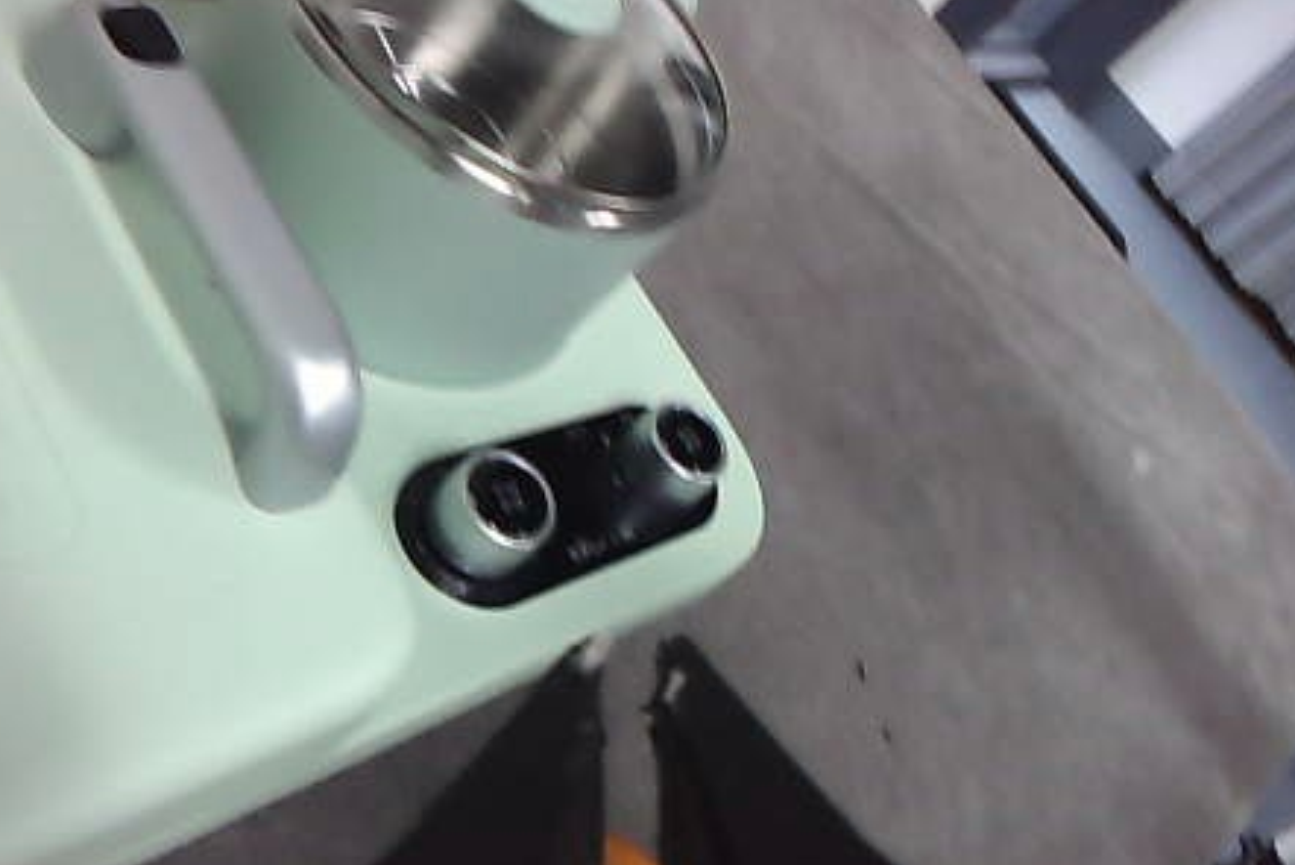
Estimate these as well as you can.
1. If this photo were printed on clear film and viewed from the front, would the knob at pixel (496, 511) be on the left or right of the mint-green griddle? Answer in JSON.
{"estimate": "right"}
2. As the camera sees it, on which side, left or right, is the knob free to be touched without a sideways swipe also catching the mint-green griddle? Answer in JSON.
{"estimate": "right"}
